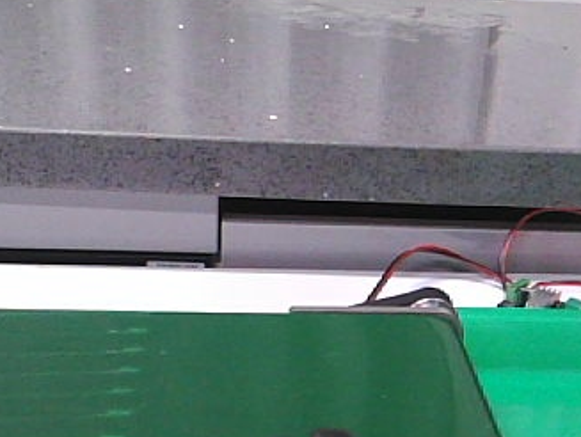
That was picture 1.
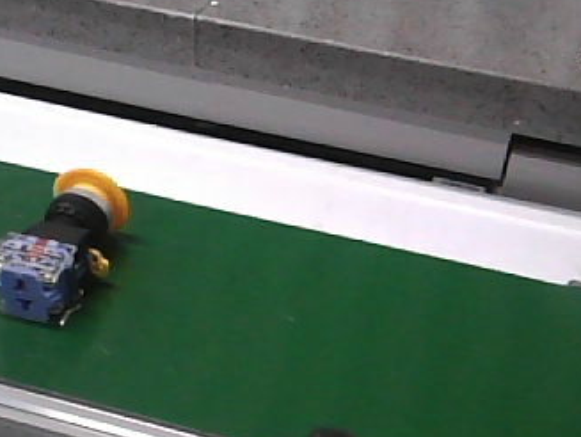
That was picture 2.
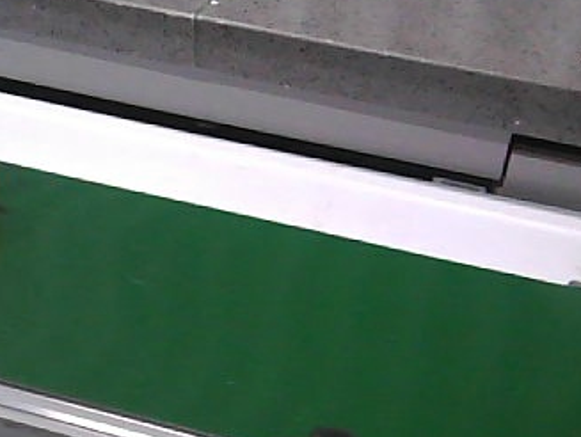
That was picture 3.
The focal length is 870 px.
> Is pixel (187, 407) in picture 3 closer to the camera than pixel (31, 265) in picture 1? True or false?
True.
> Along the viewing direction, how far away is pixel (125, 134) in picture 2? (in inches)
Approximately 26.1 inches.
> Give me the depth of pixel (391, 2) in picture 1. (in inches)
Approximately 42.0 inches.
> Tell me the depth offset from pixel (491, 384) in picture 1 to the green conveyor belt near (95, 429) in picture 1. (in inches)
Approximately -6.1 inches.
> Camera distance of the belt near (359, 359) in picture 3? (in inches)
Approximately 14.9 inches.
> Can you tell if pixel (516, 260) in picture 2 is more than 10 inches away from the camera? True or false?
True.
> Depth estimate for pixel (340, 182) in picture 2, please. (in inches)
Approximately 24.7 inches.
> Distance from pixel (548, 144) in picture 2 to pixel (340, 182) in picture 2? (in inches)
Approximately 5.7 inches.
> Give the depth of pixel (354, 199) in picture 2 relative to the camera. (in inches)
Approximately 24.0 inches.
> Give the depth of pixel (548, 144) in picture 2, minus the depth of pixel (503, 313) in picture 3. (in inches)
7.6 inches.
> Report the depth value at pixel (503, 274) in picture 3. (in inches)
Approximately 17.1 inches.
